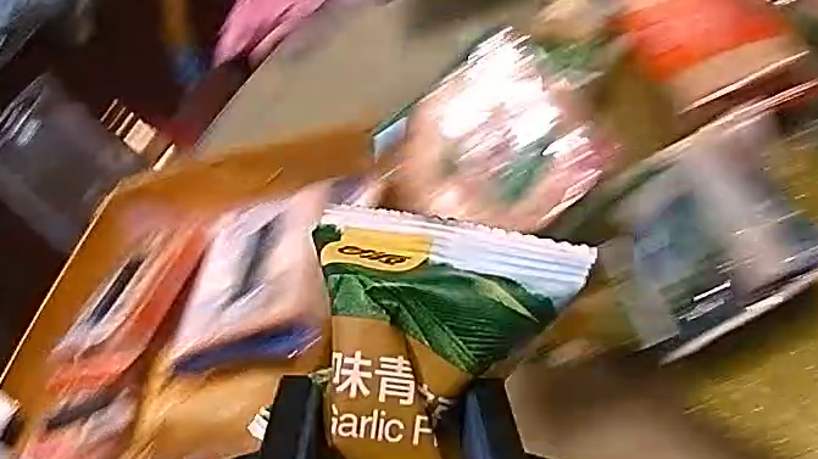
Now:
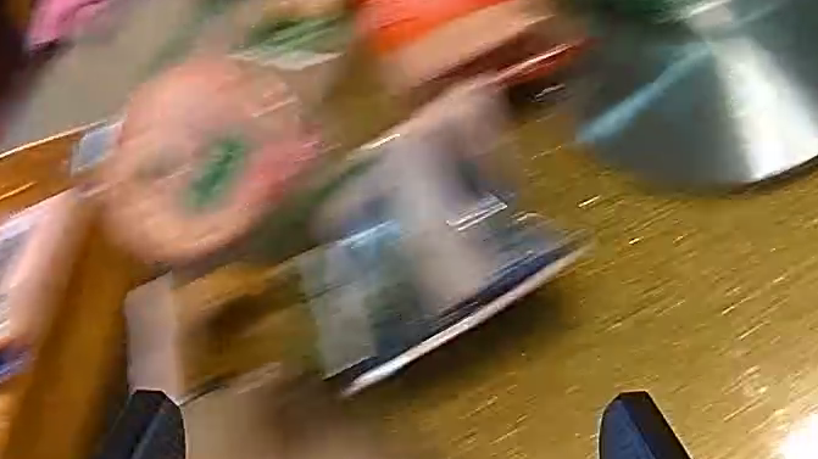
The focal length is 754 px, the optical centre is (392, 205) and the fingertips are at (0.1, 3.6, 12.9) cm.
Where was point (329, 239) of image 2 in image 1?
[633, 230]
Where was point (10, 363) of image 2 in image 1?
[293, 338]
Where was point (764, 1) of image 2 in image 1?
out of view
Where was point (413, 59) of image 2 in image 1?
[690, 83]
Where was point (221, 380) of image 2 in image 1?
[540, 353]
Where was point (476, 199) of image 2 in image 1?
[771, 200]
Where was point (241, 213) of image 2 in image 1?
[540, 206]
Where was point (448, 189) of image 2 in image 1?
[745, 191]
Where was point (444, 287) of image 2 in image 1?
[748, 273]
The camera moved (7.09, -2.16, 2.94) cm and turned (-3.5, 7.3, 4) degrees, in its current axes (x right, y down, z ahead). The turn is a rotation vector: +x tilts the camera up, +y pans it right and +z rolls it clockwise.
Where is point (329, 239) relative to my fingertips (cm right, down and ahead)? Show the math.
Match in image 1: (633, 230)
Lens distortion: small
Corrected for the turn = (633, 230) rotated by (3.5, -7.3, -4) degrees = (530, 171)
Parallax in x = 530 - 329 = 201 px
Pixels from centre = 530 - 392 = 138 px
Depth = (focal length * move right - pixels from centre * move ahead) / parallax = (754 * 7.09 - 138 * 2.94) / 201 = (5345.86 - 405.72) / 201 = 4940.14 / 201 = 24.6 cm
Right of the camera = (x - centre x) * depth / focal length = (329 - 392) * 24.6 / 754 = -2.1 cm
Down from the camera = (y - centre y) * depth / focal length = (239 - 205) * 24.6 / 754 = 1.1 cm
Offset = (right, down, depth) - fingertips = (-2.1, 1.1, 24.6) - (0.1, 3.6, 12.9) = (-2.2, -2.5, 11.7) cm
Between the fingers? no
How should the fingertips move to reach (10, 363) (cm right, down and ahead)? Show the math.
Match in image 1: (293, 338)
Lens distortion: too large to triangulate
Estimated depth ≈ 25.1 cm
Right of the camera ≈ -14.3 cm
Down from the camera ≈ 5.9 cm
Offset = (right, down, depth) - fingertips = (-14.3, 5.9, 25.1) - (0.1, 3.6, 12.9) = (-14.4, 2.3, 12.2) cm
Between the fingers? no
